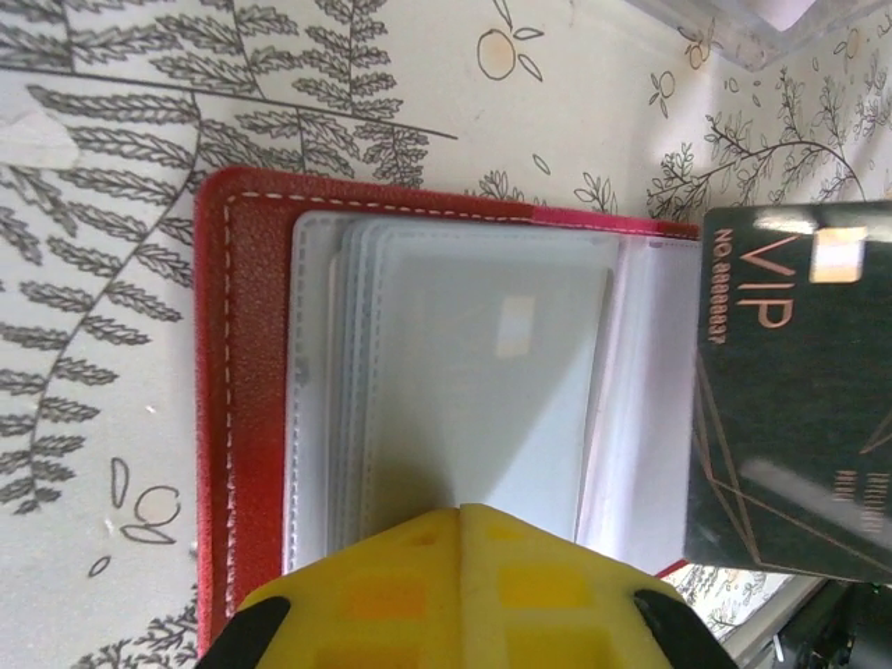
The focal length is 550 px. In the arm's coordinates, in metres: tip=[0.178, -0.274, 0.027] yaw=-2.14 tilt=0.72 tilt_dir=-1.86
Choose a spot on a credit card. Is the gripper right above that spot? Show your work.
Credit card: pixel (795, 392)
Spot straight below the gripper: (414, 500)
Offset right in the image ~ 0.070 m
Offset up in the image ~ 0.015 m
Image right, in the arm's axes = (cos(yaw), sin(yaw)) = (cos(-2.14), sin(-2.14)) = (-0.539, -0.842)
Image up, in the arm's axes = (-sin(yaw), cos(yaw)) = (0.842, -0.539)
Move = offset right * image right + offset up * image up = 0.070 * (-0.539, -0.842) + 0.015 * (0.842, -0.539) = (-0.025, -0.067) m
Target = tip + move = (0.178, -0.274) + (-0.025, -0.067) = (0.153, -0.341) m
Length of the move = sqrt((-0.025)**2 + (-0.067)**2) = 0.072 m
Lined up (within 0.02 m)? 0.072 >= 0.02, so no
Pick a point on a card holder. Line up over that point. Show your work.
Card holder: pixel (244, 420)
Spot straight below the gripper: (414, 500)
Offset right in the image ~ -0.033 m
Offset up in the image ~ 0.029 m
Image right, in the arm's axes = (cos(yaw), sin(yaw)) = (cos(-2.14), sin(-2.14)) = (-0.539, -0.842)
Image up, in the arm's axes = (-sin(yaw), cos(yaw)) = (0.842, -0.539)
Move = offset right * image right + offset up * image up = -0.033 * (-0.539, -0.842) + 0.029 * (0.842, -0.539) = (0.042, 0.012) m
Target = tip + move = (0.178, -0.274) + (0.042, 0.012) = (0.220, -0.262) m
Length of the move = sqrt(0.042**2 + 0.012**2) = 0.044 m
Lined up before the move (within 0.02 m)? 0.044 >= 0.02, so no
